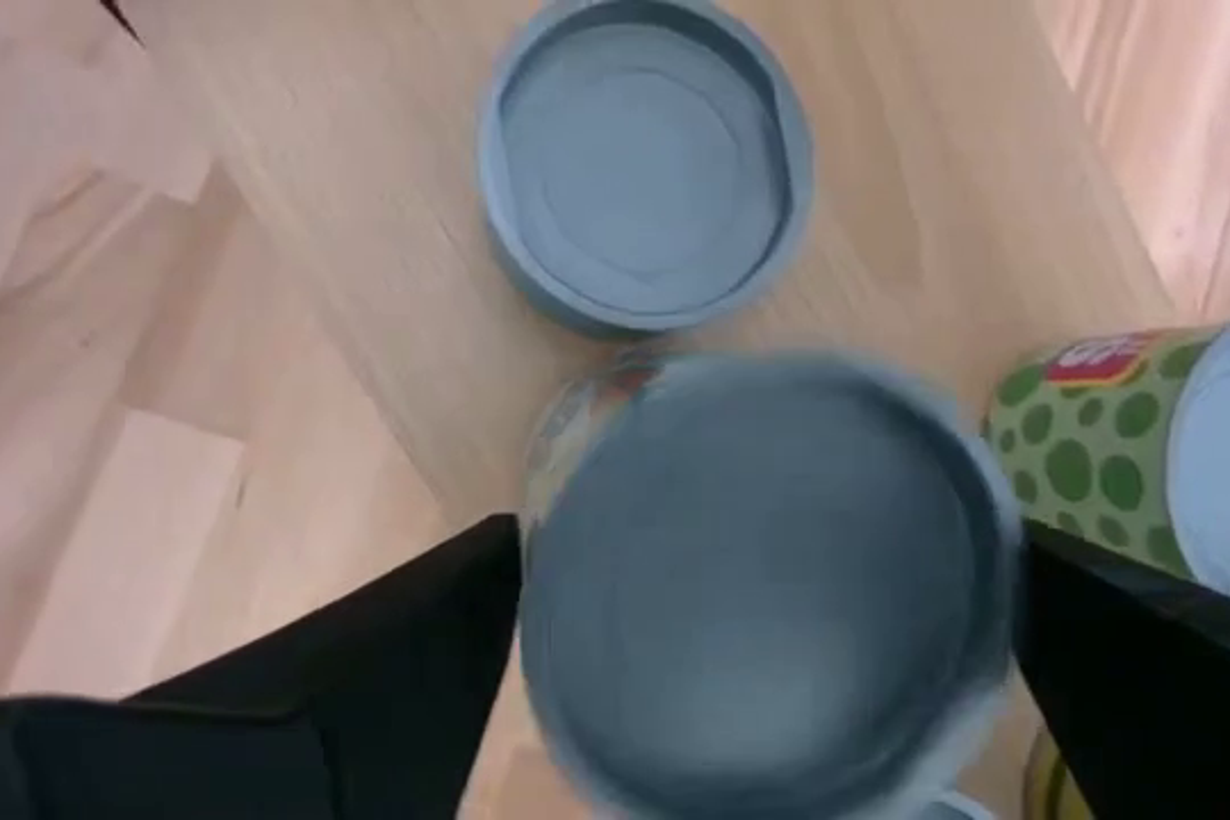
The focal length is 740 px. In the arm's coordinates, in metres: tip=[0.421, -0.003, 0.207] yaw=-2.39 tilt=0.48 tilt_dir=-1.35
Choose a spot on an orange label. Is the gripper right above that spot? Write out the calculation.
Orange label: pixel (1099, 361)
Where the gripper would land: (766, 539)
Gap right in the image ~ 0.092 m
Gap up in the image ~ 0.034 m
Image right, in the arm's axes = (cos(yaw), sin(yaw)) = (cos(-2.39), sin(-2.39)) = (-0.731, -0.683)
Image up, in the arm's axes = (-sin(yaw), cos(yaw)) = (0.683, -0.731)
Move = gap right * image right + gap up * image up = 0.092 * (-0.731, -0.683) + 0.034 * (0.683, -0.731) = (-0.044, -0.088) m
New position = tip + move = (0.421, -0.003) + (-0.044, -0.088) = (0.377, -0.091) m
Length of the move = sqrt((-0.044)**2 + (-0.088)**2) = 0.098 m
Lined up (within 0.02 m)? 0.098 >= 0.02, so no
